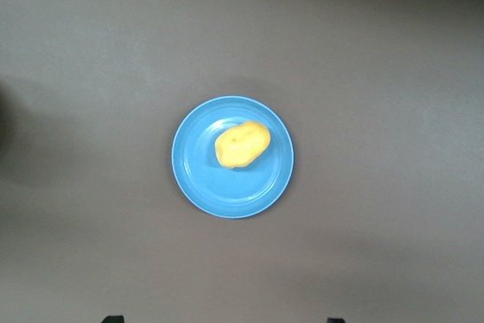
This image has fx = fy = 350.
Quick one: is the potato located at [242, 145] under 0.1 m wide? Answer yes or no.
yes
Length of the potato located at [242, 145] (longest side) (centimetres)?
9.1 cm
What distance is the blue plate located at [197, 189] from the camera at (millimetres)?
581 mm
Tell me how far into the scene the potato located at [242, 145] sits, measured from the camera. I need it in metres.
0.523 m
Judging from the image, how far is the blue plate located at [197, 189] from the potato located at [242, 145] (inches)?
4.6 in
